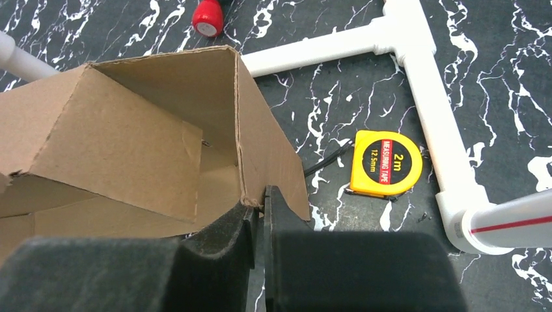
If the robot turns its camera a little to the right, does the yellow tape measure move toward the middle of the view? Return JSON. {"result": "yes"}
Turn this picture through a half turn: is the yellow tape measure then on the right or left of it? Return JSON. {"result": "left"}
